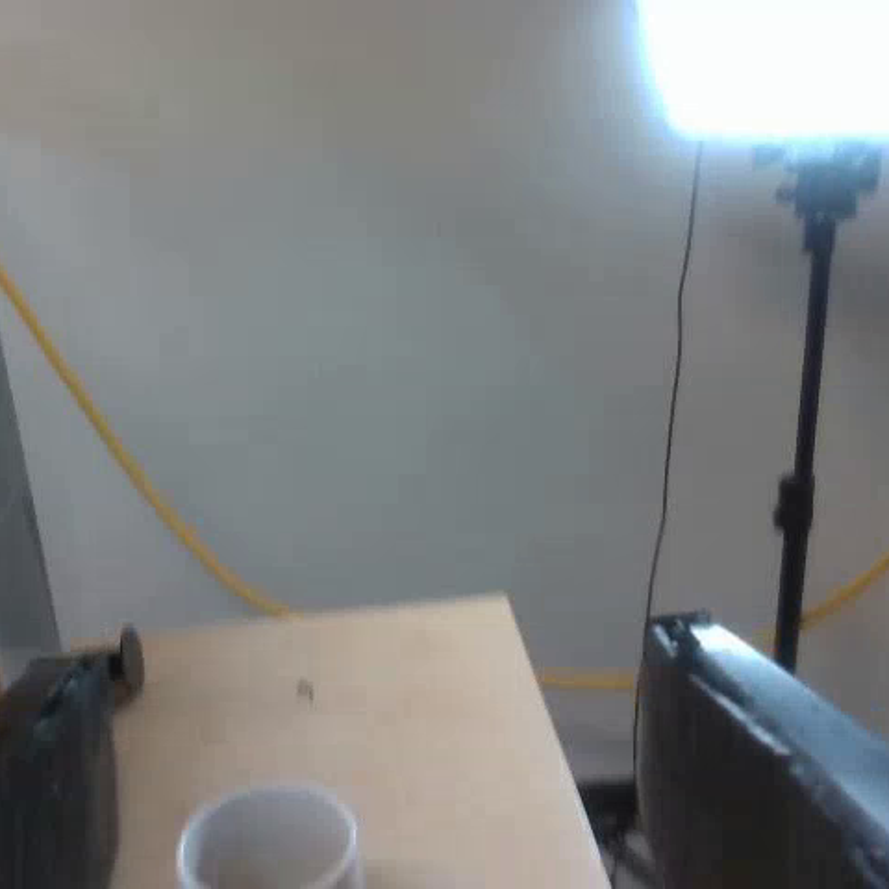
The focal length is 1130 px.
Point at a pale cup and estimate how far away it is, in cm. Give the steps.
Pixel: (269, 838)
Endpoints: (180, 837), (358, 837)
Span in the image = 358 - 180 = 178 px
True span: about 8.2 cm
Depth = focal length * true span / span in the image = 1130 * 8.2 / 178 = 52.1 cm
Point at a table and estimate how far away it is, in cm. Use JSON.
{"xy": [430, 678], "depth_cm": 78.2}
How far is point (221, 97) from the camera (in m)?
1.221
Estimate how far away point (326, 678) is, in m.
0.792
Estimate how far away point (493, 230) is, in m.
1.285
